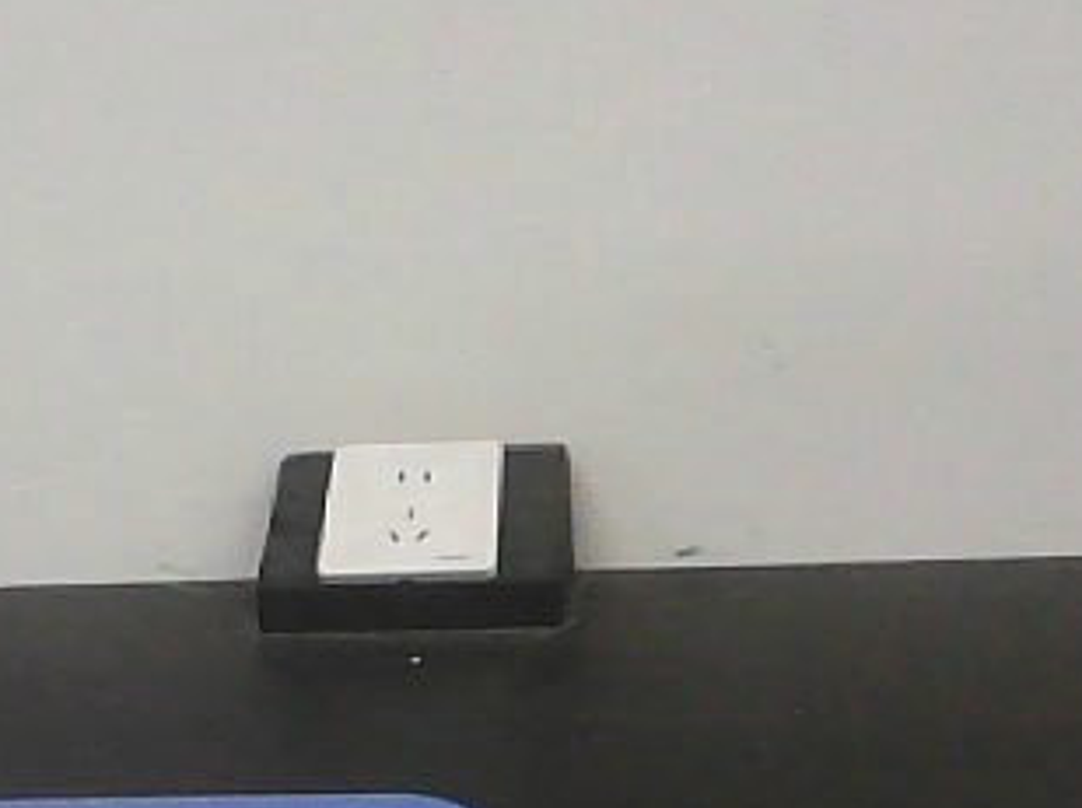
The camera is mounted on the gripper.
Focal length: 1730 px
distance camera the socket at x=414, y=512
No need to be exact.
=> 83 centimeters or so.
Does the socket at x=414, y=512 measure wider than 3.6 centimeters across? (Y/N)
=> Y
